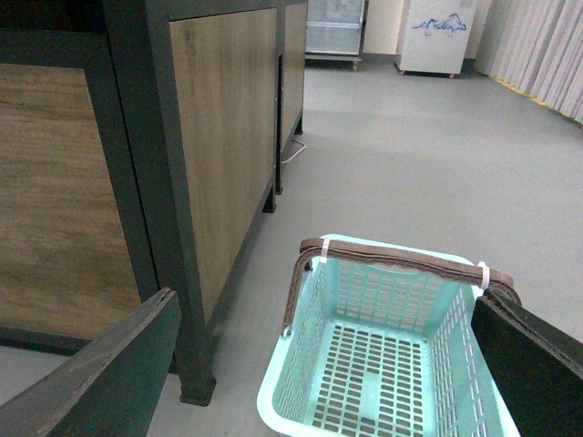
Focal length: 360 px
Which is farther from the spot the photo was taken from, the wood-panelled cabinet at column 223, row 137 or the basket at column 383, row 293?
the basket
